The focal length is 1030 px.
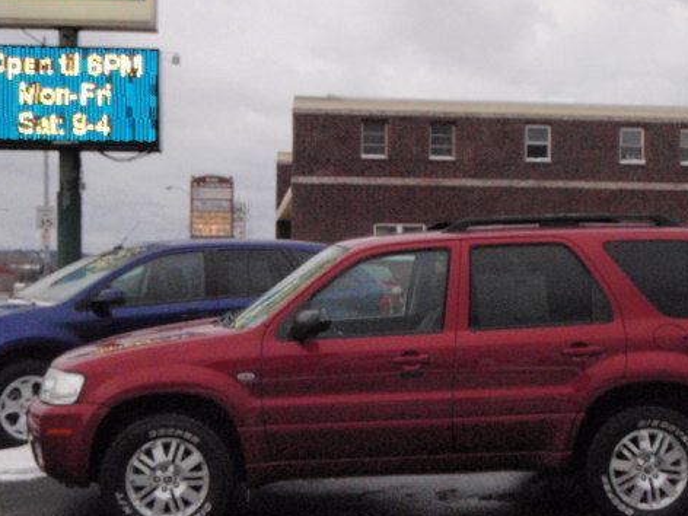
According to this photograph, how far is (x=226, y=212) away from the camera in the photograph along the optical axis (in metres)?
54.8

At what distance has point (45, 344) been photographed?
28.0 feet

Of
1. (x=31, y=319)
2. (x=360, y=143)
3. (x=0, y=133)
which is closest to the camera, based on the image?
(x=31, y=319)

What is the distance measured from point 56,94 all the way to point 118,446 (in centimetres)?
1295

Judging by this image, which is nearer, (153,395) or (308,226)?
(153,395)

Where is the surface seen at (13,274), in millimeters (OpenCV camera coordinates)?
(-21458, 1094, 66810)

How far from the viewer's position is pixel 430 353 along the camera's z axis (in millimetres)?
5772

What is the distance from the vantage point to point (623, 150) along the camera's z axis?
4221 cm

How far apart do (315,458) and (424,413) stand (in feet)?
2.18

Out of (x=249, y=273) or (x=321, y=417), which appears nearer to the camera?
(x=321, y=417)

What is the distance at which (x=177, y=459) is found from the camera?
224 inches

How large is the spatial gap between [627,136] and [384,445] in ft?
127

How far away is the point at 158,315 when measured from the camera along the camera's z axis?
8.76 metres

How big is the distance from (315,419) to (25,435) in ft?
12.8

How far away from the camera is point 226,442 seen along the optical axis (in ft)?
19.3

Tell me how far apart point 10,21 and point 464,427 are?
15883 mm

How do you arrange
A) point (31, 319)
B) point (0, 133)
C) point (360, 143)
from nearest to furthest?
1. point (31, 319)
2. point (0, 133)
3. point (360, 143)

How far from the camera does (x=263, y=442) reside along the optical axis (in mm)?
5710

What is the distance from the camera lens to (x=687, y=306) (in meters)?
6.00

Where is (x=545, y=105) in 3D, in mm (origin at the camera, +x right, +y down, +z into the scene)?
(8193, -6176, 41922)

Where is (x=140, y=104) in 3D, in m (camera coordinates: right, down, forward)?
(-3.53, -2.66, 17.92)

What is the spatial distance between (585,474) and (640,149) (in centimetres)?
3843

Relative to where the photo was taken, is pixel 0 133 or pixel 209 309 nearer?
pixel 209 309
